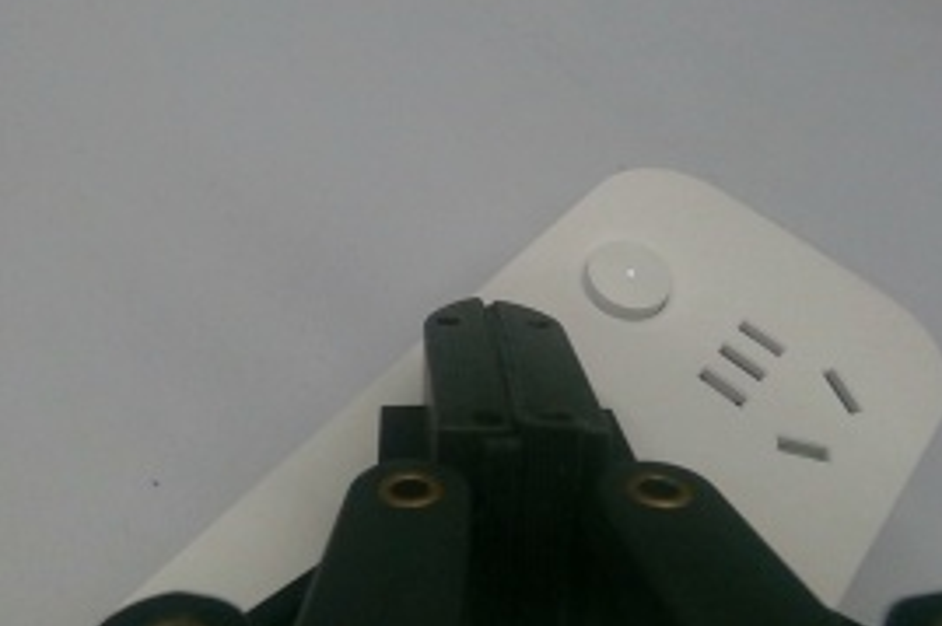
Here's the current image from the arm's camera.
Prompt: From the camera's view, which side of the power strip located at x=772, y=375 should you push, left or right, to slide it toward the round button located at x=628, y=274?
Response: right

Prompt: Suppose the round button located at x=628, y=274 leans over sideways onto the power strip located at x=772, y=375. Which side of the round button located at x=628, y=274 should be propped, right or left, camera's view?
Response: right

